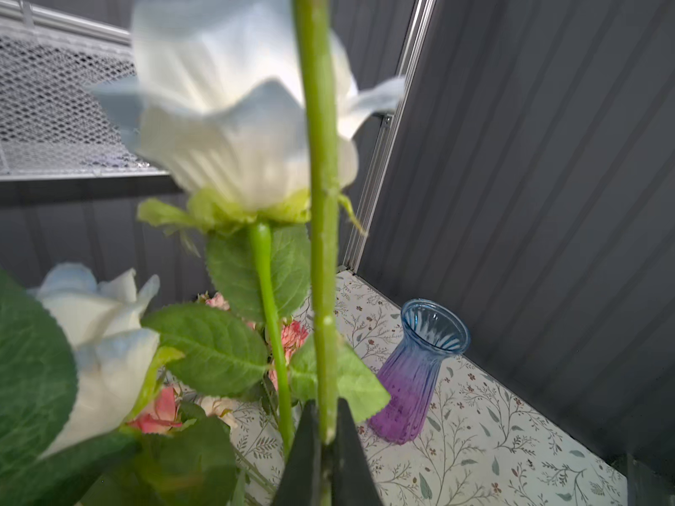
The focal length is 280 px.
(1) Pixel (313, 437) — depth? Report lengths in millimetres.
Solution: Around 75 mm.
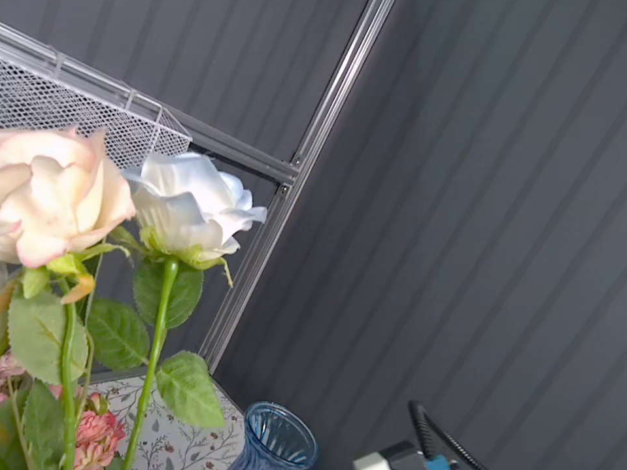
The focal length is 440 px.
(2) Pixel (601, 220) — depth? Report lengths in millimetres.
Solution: Around 691 mm.
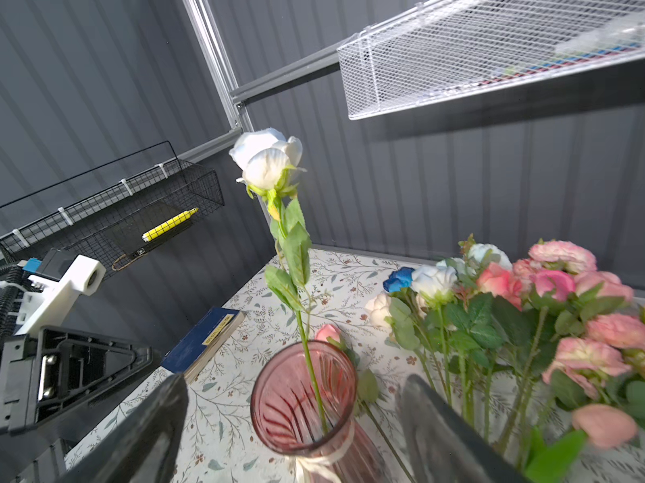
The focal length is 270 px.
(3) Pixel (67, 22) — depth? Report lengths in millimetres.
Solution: Around 464 mm.
